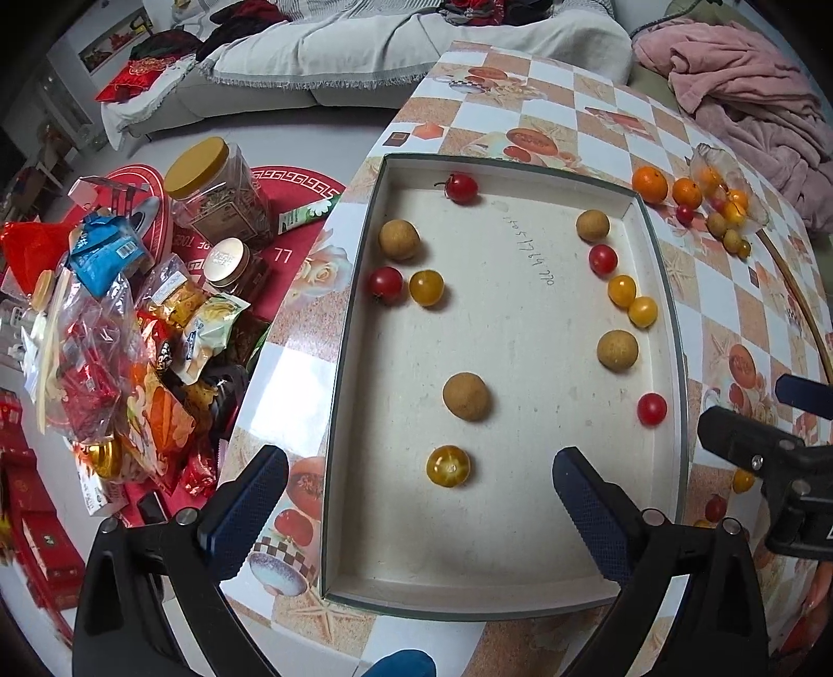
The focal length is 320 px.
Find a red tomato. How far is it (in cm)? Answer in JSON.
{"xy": [386, 280], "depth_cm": 19.0}
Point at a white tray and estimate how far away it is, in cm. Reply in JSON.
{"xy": [493, 546], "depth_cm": 16.2}
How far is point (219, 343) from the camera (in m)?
0.324
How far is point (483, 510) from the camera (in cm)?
16.8
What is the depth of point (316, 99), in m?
0.850
